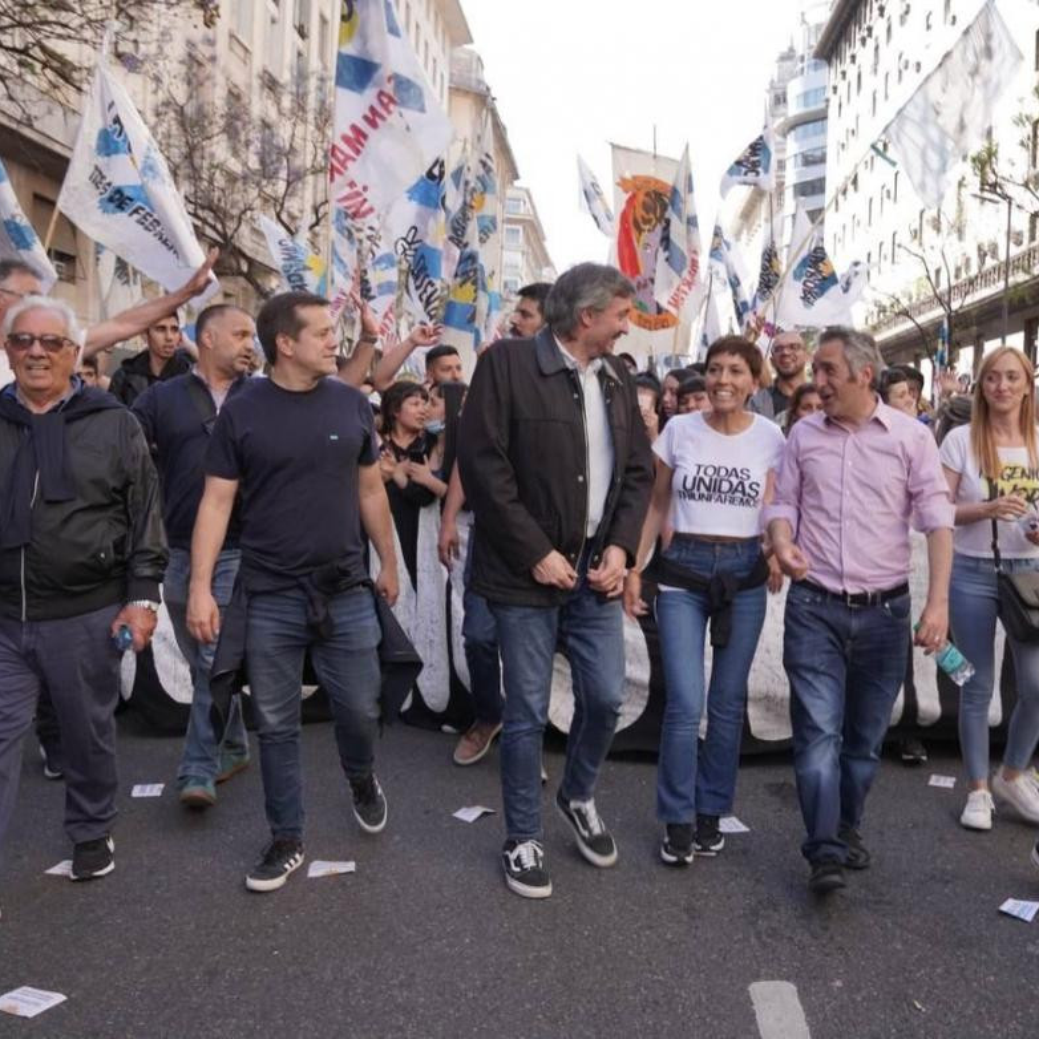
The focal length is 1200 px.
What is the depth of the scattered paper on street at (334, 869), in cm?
421.9
